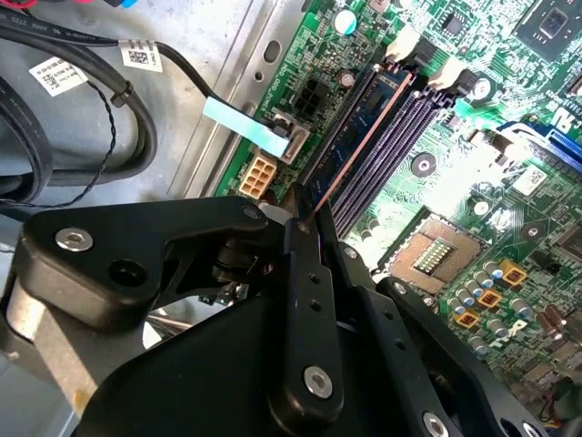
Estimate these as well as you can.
Prompt: Which has the lower depth value, the spot at pixel (272, 215) or the spot at pixel (369, 250)?
Response: The spot at pixel (272, 215)

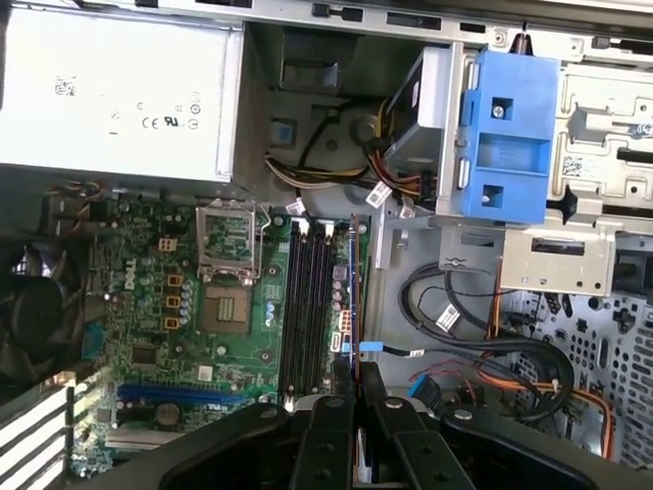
Prompt: Which has the lower depth value, the spot at pixel (113, 117) or the spot at pixel (394, 208)?
Response: The spot at pixel (113, 117)

